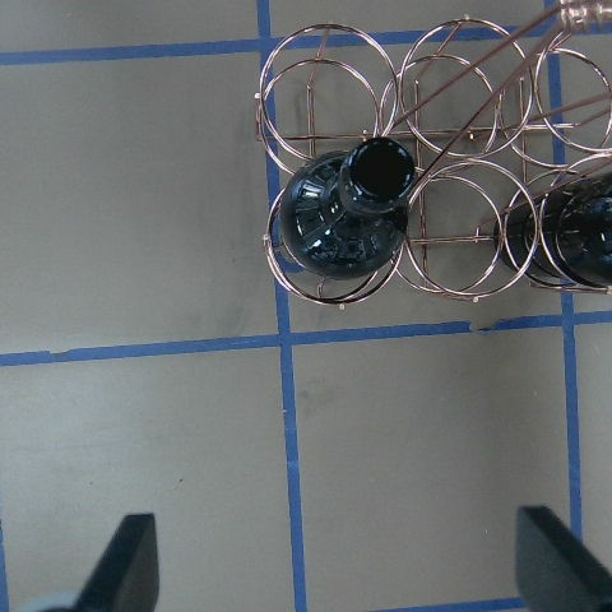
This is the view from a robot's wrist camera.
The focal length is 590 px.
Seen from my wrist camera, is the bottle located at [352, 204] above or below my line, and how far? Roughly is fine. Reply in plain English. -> Seen from the wrist camera, the bottle located at [352, 204] sits off the gripper axis vertically, at 4 inches up.
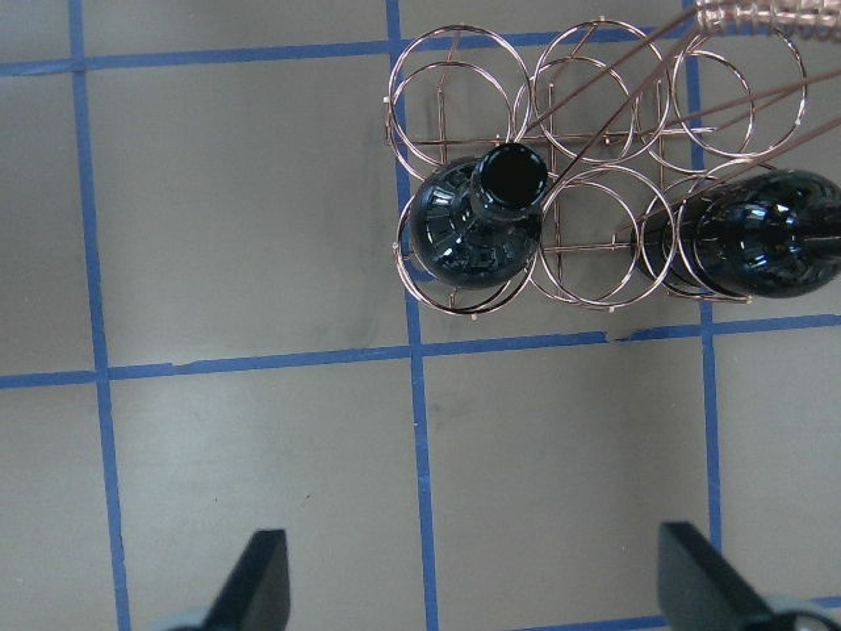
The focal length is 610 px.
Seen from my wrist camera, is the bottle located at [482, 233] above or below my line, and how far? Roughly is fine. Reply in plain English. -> Seen from the wrist camera, the bottle located at [482, 233] sits off the gripper axis vertically, at 3 inches up.
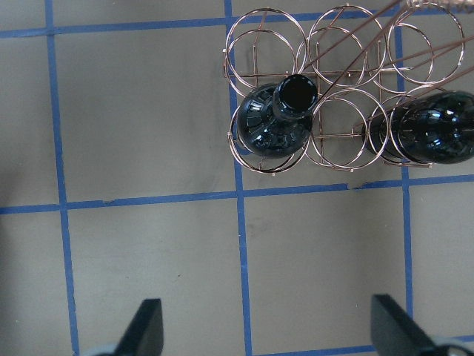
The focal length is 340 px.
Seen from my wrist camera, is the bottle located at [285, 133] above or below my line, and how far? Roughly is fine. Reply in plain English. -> Seen from the wrist camera, the bottle located at [285, 133] sits off the gripper axis vertically, at 3 inches up.
